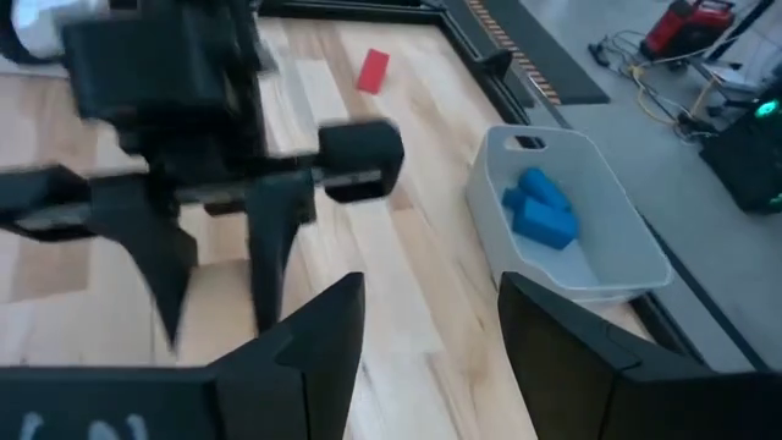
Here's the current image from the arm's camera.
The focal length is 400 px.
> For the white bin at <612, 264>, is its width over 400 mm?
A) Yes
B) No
B) No
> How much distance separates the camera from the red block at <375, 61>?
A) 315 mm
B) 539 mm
B) 539 mm
